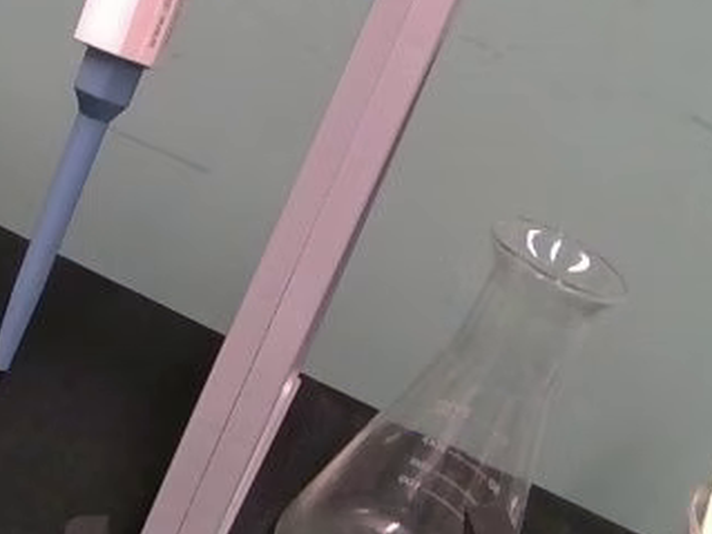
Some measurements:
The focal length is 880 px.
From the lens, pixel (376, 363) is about 731 millimetres away.
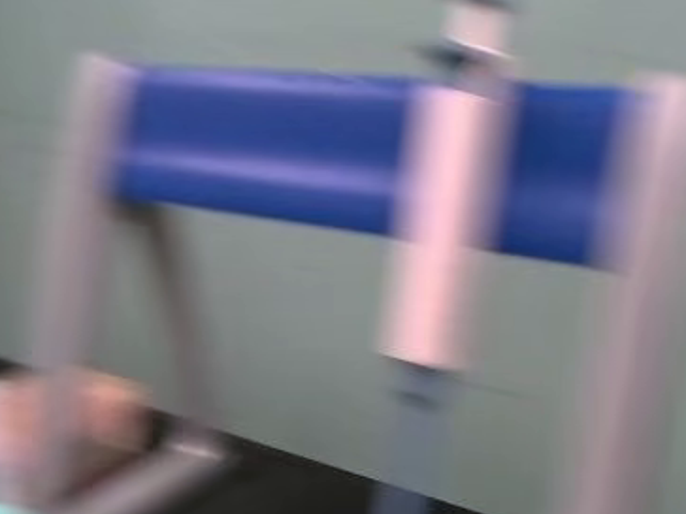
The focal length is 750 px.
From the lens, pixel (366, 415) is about 822 millimetres away.
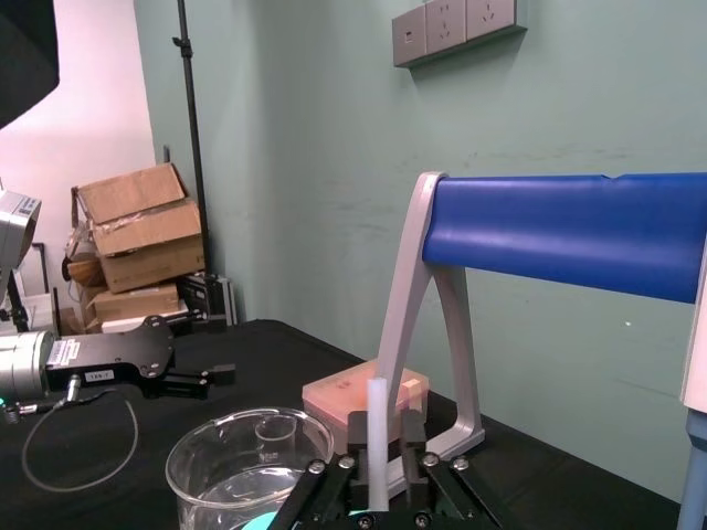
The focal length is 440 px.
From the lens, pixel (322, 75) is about 1077 millimetres away.
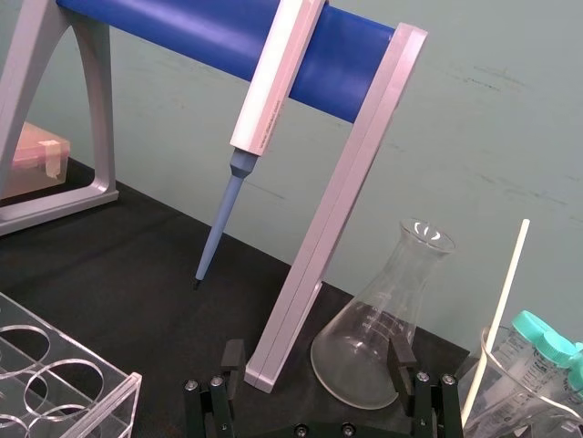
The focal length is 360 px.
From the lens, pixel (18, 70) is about 284 millimetres away.
